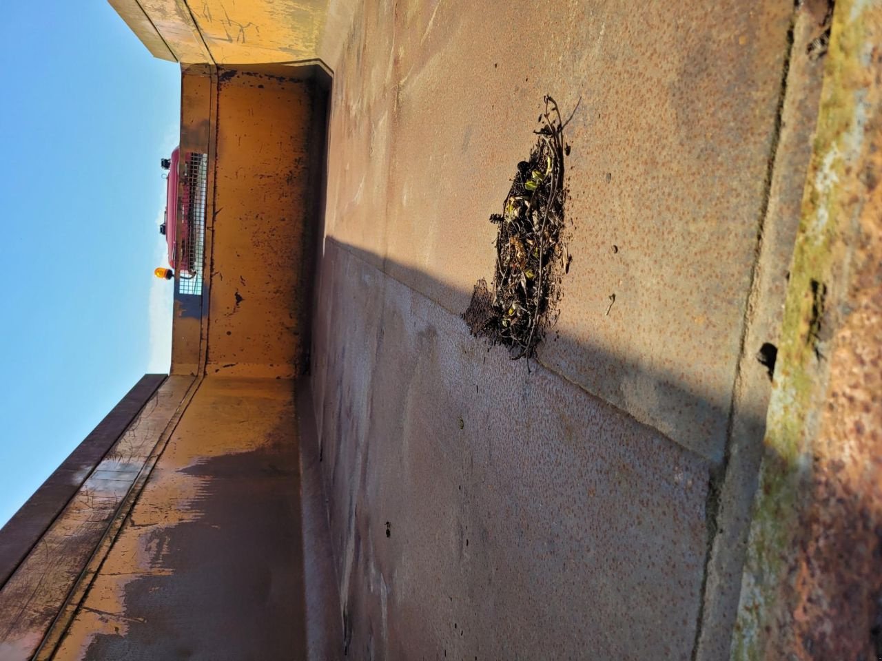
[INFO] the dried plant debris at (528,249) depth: 207 centimeters
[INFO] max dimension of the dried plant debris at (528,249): 67 centimeters
